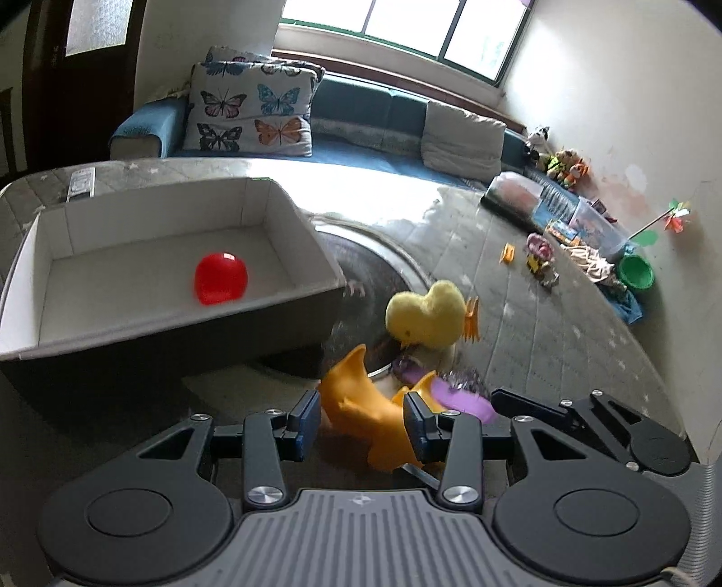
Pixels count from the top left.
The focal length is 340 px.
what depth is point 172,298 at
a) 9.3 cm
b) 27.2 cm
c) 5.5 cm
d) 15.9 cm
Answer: b
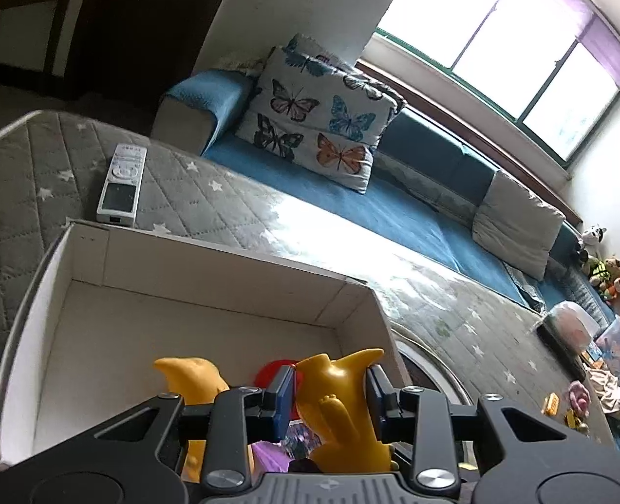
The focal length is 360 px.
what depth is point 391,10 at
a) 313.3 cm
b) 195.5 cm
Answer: b
